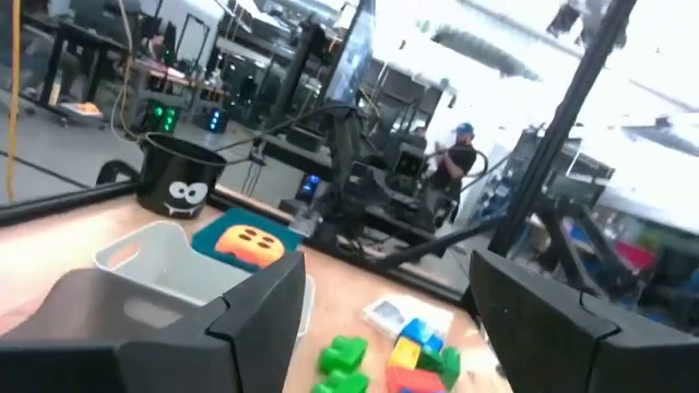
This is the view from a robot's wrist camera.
Compute the depth of the black cup in camera coordinates. In feet, please. It may not be in the frame, in which case answer absent.
Answer:
1.8 feet.
